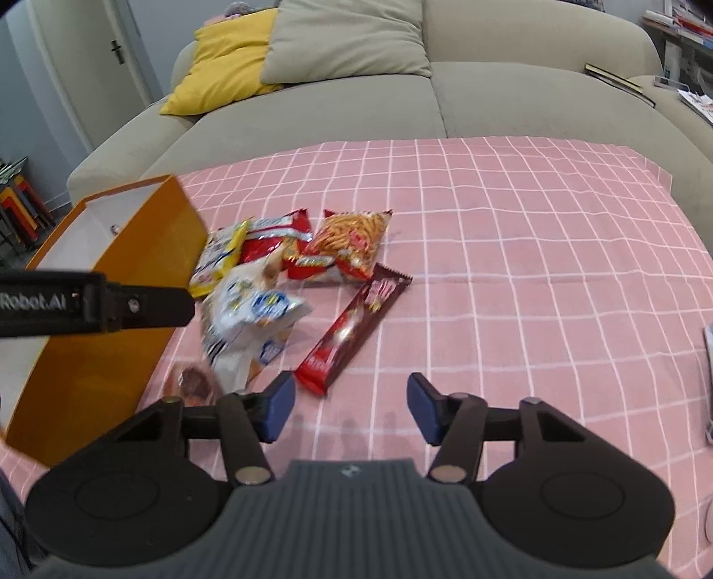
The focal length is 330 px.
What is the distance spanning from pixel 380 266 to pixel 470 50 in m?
0.968

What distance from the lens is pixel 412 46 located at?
2.247ft

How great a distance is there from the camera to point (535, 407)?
7.9 centimetres

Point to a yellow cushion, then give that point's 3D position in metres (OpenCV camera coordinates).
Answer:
[222, 62], at (-0.399, -0.729, 0.767)

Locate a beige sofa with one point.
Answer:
(401, 103)

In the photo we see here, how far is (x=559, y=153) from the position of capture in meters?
0.399

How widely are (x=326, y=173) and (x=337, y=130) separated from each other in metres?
0.164

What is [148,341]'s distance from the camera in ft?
0.886

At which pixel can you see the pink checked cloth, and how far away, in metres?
[512, 249], 0.293 metres

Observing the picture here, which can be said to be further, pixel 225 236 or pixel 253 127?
pixel 253 127

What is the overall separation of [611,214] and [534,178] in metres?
0.111

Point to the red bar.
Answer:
(351,329)

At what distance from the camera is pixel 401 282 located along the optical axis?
0.281m

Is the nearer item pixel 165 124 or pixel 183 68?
pixel 165 124

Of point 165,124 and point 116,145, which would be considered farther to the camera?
point 165,124

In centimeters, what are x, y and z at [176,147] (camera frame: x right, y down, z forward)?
(-45.9, -39.7, 71.0)

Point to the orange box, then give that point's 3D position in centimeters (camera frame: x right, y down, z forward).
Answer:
(133, 249), at (-19.4, -4.5, 24.6)

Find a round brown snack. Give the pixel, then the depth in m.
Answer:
(193, 382), 0.230 m

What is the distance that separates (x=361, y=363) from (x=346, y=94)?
0.637 metres

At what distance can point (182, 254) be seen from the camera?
0.307 meters

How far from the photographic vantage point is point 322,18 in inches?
26.52

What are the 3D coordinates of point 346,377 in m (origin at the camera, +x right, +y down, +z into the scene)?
(-0.005, 0.058, 0.245)

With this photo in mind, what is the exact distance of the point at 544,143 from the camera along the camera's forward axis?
1.403 ft
